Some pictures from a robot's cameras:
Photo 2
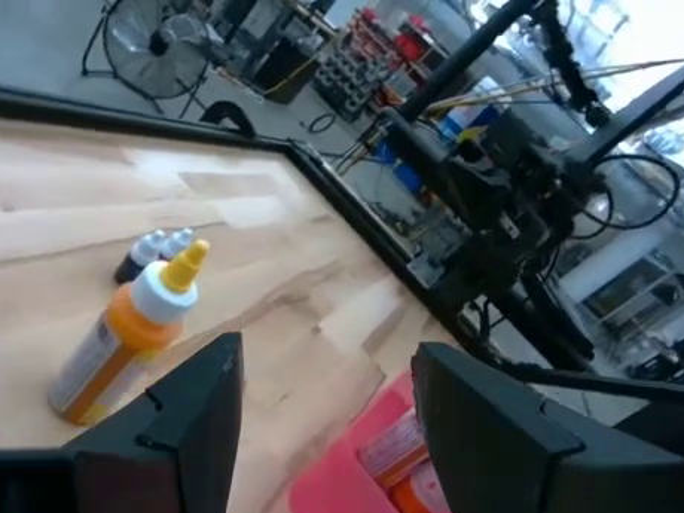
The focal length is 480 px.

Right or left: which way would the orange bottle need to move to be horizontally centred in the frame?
right
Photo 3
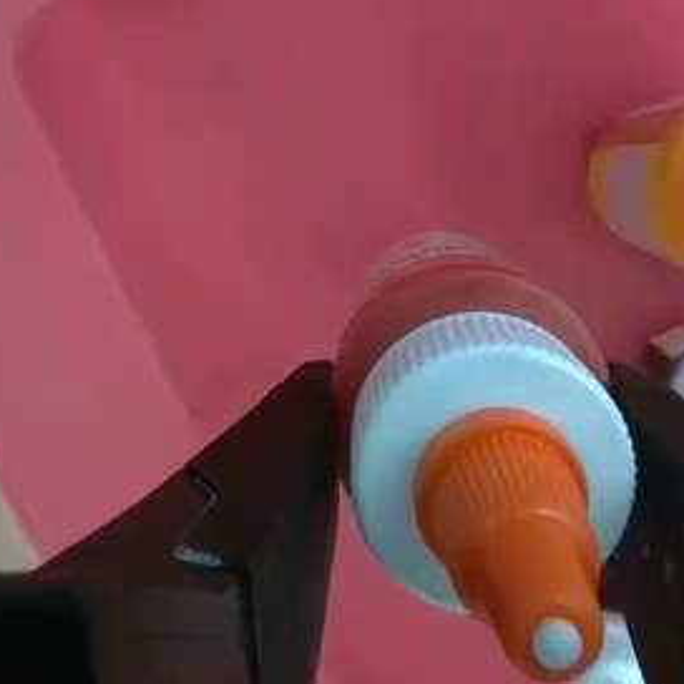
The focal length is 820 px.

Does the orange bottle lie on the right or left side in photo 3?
right
